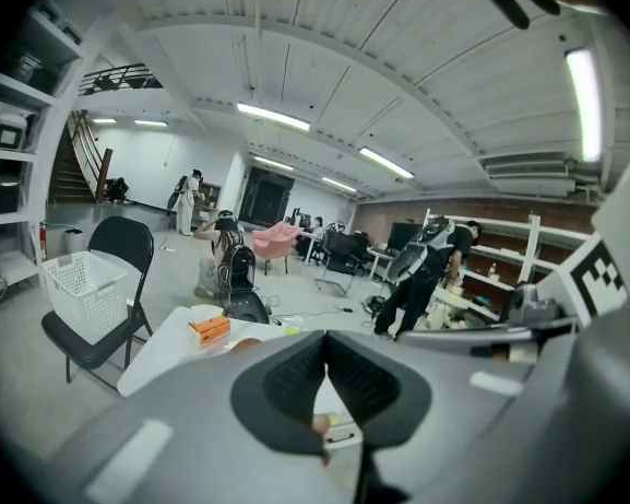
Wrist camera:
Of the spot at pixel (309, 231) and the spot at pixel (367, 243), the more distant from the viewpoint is the spot at pixel (367, 243).
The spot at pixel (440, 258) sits 1.16 m from the camera.
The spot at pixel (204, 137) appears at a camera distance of 3.35 m.
